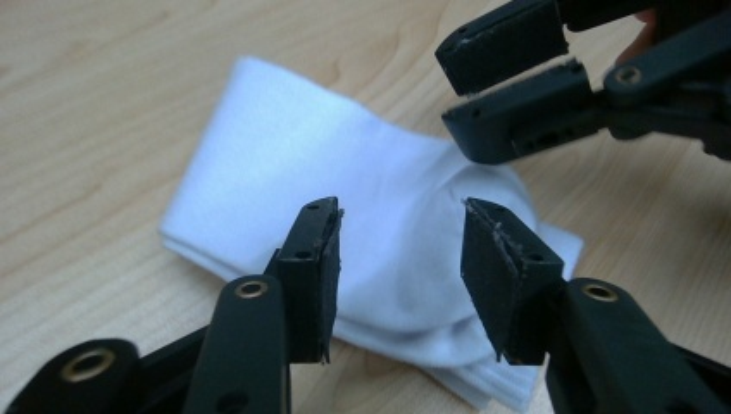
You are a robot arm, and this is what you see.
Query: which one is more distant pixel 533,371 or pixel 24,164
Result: pixel 24,164
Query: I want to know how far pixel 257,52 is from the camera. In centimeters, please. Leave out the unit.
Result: 21.2
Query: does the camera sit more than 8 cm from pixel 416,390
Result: yes
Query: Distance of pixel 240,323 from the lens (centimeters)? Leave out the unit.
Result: 6.0
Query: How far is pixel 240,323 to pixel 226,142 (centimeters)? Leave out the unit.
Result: 8.8
